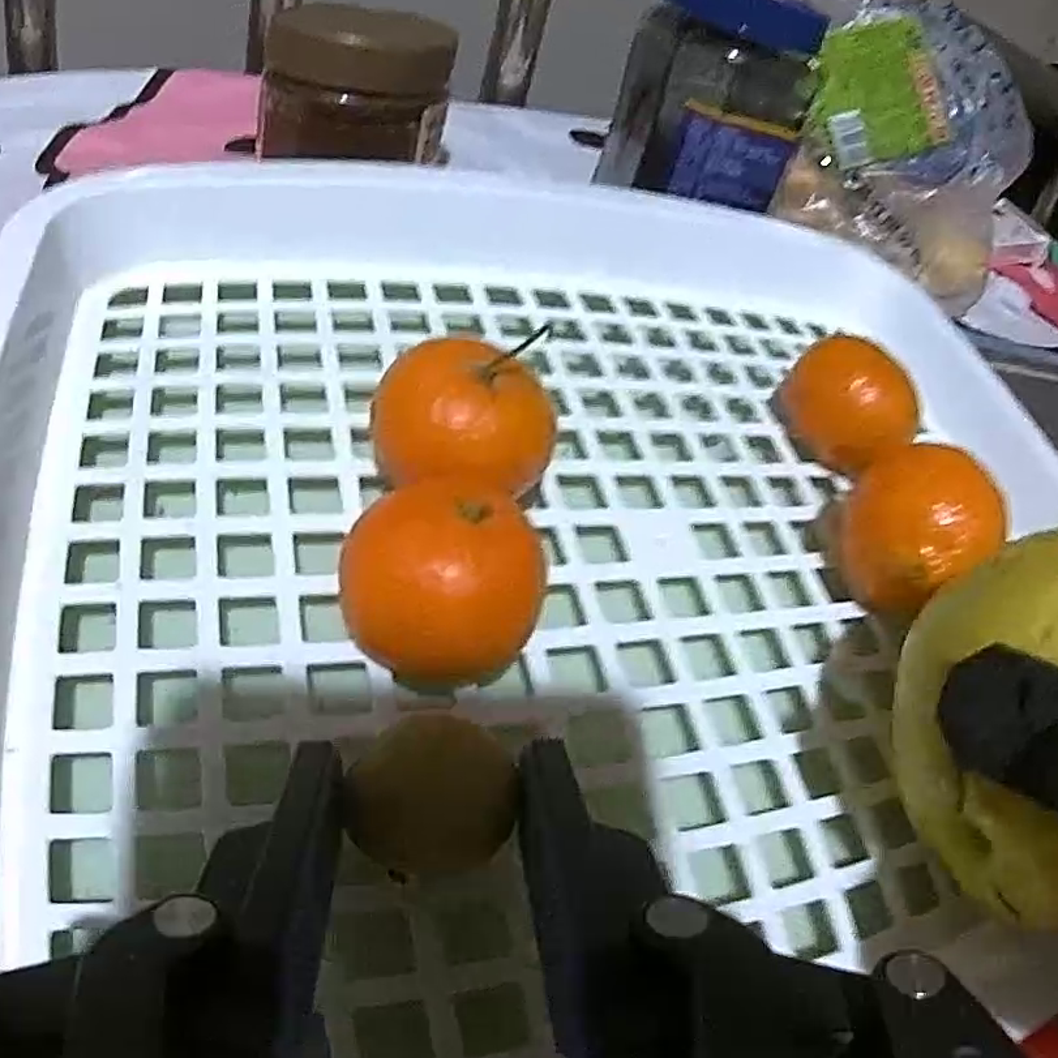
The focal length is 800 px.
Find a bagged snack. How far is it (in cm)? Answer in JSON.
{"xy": [915, 128], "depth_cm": 27.3}
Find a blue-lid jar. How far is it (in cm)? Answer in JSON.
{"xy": [714, 89], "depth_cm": 23.7}
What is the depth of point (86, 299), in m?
0.20
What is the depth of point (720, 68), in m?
0.23
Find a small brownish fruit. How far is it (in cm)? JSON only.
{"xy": [433, 793], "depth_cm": 10.8}
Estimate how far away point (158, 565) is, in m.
0.15
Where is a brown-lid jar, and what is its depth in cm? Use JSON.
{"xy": [359, 85], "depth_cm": 24.2}
